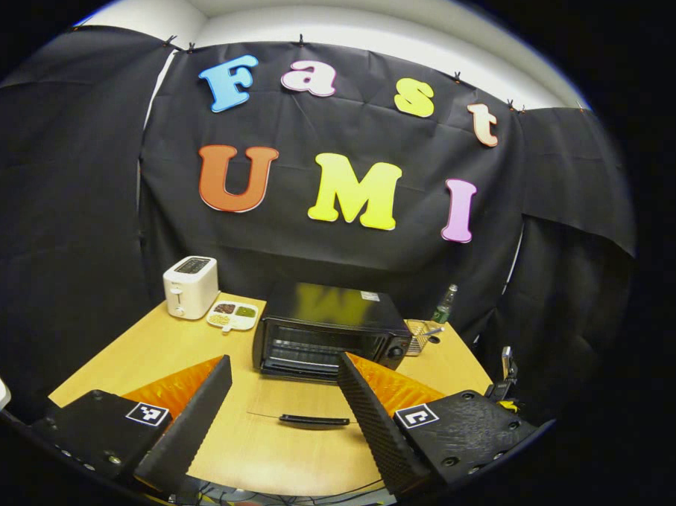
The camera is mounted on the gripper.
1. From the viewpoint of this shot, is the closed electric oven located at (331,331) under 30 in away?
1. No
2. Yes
2
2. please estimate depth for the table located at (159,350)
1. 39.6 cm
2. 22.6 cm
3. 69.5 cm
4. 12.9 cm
1
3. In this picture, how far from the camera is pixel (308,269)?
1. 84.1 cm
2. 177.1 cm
1
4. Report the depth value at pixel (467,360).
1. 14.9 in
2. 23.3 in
2
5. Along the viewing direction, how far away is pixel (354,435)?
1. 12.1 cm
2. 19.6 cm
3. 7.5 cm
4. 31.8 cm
4
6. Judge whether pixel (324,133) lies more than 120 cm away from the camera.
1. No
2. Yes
1
